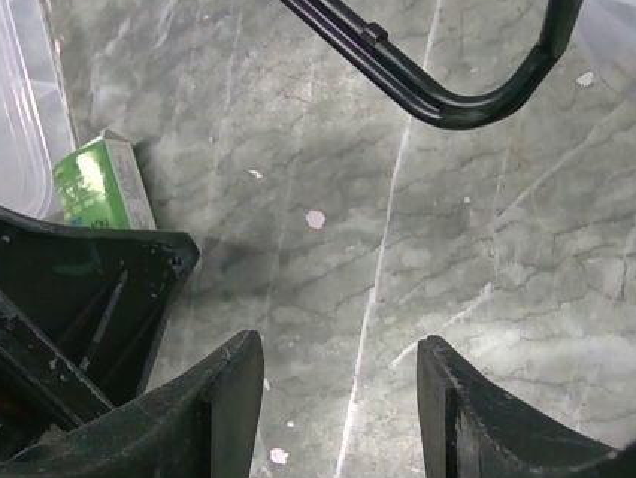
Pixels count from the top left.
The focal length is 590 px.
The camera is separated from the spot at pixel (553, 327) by 0.172 meters.
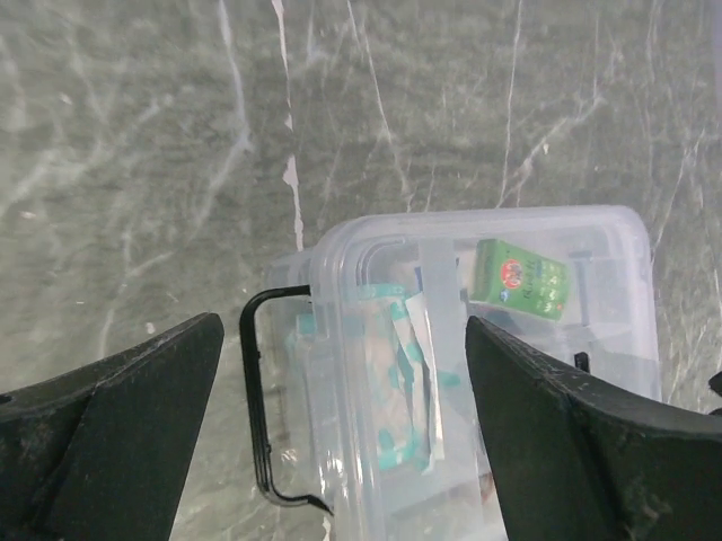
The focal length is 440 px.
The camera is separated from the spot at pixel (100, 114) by 0.256 meters.
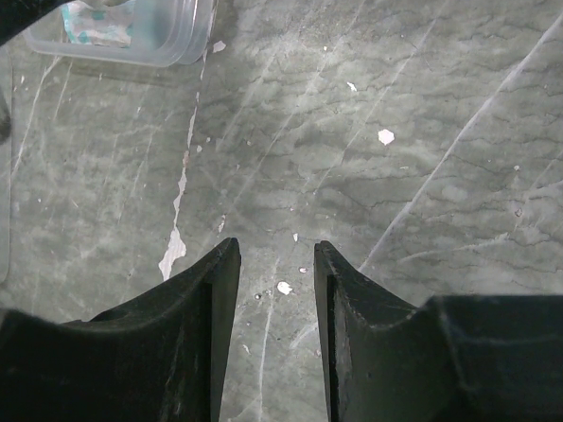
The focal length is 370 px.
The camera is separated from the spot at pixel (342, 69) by 0.179 meters.
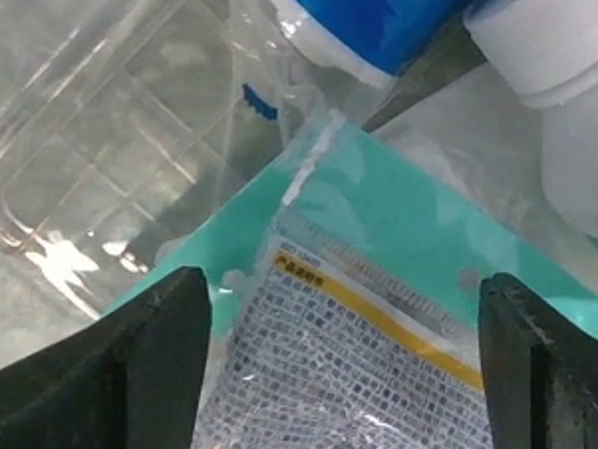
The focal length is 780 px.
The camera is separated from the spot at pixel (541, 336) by 0.102 meters.
